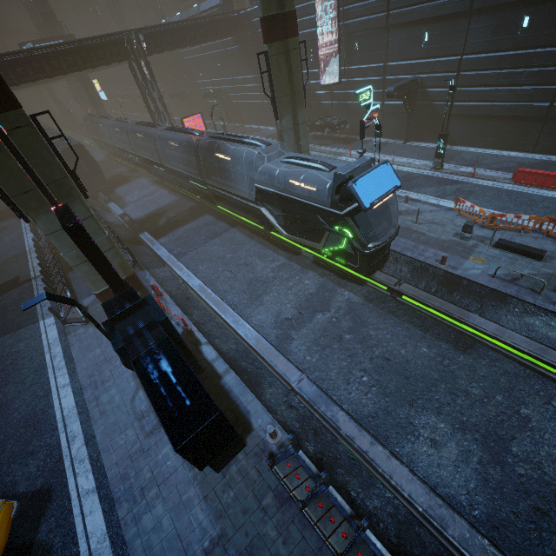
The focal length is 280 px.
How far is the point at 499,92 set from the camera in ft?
62.4

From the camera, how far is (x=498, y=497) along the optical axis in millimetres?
7707

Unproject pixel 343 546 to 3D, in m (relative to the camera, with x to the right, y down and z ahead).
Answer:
(1.49, 6.09, 6.32)

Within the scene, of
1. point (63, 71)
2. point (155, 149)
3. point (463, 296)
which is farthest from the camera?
point (155, 149)

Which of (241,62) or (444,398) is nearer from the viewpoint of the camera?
(444,398)

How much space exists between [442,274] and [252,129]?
35.6 metres

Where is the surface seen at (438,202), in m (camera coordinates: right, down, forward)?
(9.86, -4.62, 17.09)

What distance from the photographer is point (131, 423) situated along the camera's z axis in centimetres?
1007

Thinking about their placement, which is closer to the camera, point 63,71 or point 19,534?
point 19,534

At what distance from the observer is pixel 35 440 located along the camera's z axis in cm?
1024

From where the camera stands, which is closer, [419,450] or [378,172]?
[419,450]

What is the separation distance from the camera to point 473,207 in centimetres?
1461

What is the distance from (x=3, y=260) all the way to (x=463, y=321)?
31423mm

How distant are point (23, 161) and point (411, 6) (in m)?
26.6

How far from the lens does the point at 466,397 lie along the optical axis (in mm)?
9727

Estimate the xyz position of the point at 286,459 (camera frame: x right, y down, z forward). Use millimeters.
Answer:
(236, 5172, 7938)

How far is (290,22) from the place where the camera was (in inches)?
591

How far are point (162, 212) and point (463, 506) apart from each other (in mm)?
27526

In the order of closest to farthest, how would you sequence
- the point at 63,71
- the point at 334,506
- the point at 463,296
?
the point at 334,506, the point at 463,296, the point at 63,71

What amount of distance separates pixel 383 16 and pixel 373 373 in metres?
26.8

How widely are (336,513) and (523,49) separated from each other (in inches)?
1053

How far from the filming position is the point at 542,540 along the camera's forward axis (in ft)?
22.9

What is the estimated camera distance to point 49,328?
14.9 metres
